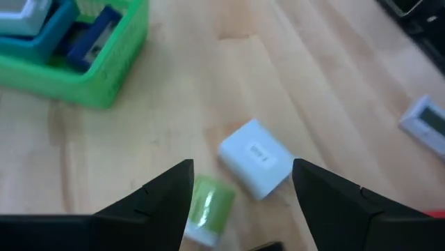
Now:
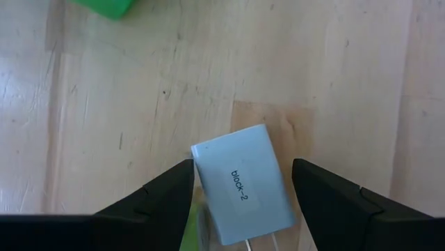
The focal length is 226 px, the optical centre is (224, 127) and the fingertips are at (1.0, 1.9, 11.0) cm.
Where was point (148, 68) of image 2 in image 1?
[137, 132]
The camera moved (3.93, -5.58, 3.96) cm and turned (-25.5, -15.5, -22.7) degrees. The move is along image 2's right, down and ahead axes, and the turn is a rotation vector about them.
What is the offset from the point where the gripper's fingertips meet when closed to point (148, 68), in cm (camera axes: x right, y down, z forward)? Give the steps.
Same point in image 1: (137, 132)
Lens distortion: small
Corrected for the turn = (137, 132) rotated by (25.5, 15.5, 22.7) degrees = (221, 5)
Parallax in x = 221 - 148 = 73 px
Pixels from centre = 221 - 224 = -3 px
Depth = (focal length × move right - pixels from centre × move ahead) / parallax = (226 × 3.93 - (-3) × 3.96) / 73 = (888.18 - (-11.88)) / 73 = 900.06 / 73 = 12.3 cm
Right of the camera = (x - centre x) × depth / focal length = (148 - 224) × 12.3 / 226 = -4.1 cm
Down from the camera = (y - centre y) × depth / focal length = (68 - 127) × 12.3 / 226 = -3.2 cm
Offset = (right, down, depth) - fingertips = (-4.1, -3.2, 12.3) - (1.0, 1.9, 11.0) = (-5.1, -5.1, 1.3) cm
Would the fingertips close on that exact spot? no
